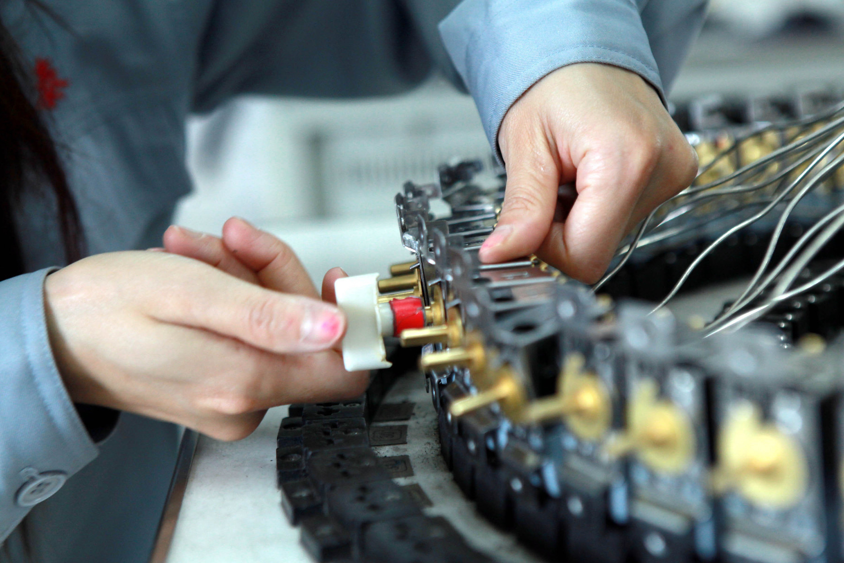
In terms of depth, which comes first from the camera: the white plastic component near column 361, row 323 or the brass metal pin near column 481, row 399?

the brass metal pin

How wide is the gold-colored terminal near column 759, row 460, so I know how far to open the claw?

2.4 centimeters

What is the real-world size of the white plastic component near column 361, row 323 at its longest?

2.9 centimeters

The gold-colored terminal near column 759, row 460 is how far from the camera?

21.2 centimeters

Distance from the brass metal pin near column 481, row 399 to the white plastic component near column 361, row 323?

6.2 centimeters

